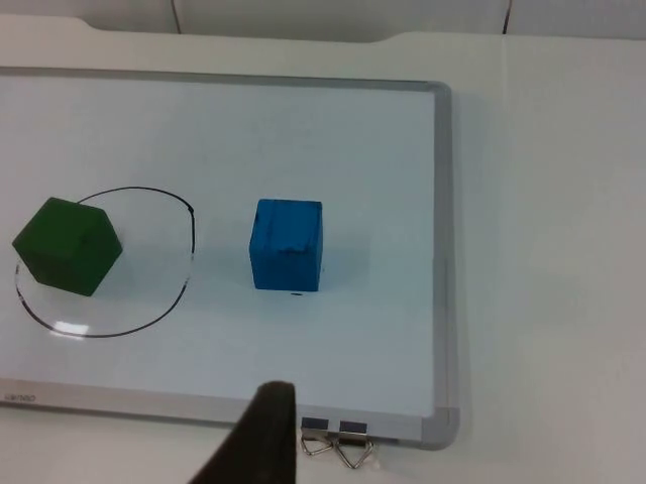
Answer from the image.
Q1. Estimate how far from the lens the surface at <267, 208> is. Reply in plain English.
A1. From the lens, the surface at <267, 208> is about 465 mm away.

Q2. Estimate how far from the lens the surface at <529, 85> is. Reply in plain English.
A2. From the lens, the surface at <529, 85> is about 647 mm away.

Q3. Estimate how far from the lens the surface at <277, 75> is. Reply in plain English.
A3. From the lens, the surface at <277, 75> is about 678 mm away.

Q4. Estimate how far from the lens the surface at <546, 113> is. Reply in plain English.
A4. From the lens, the surface at <546, 113> is about 616 mm away.

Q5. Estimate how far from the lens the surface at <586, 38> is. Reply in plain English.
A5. From the lens, the surface at <586, 38> is about 699 mm away.

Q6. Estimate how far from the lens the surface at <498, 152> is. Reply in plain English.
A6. From the lens, the surface at <498, 152> is about 581 mm away.

